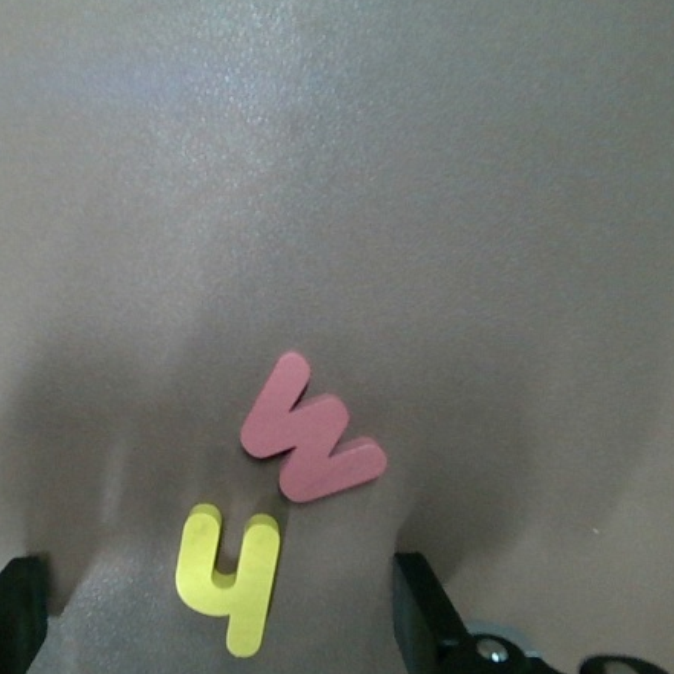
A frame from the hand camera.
Q: How far must I translate sideways so my jaws align with the small yellow foam letter located at (240, 596), in millimetres?
A: 6 mm right.
